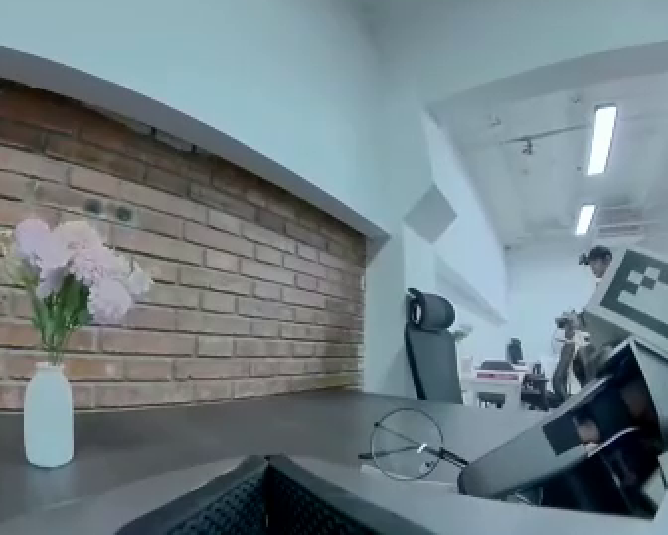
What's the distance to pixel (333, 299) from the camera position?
about 119.2cm
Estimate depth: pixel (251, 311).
about 84.7cm
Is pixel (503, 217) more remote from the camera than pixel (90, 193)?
yes
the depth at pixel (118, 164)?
about 57.7cm
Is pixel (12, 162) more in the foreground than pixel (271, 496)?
no
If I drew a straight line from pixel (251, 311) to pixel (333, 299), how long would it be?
about 41.9cm
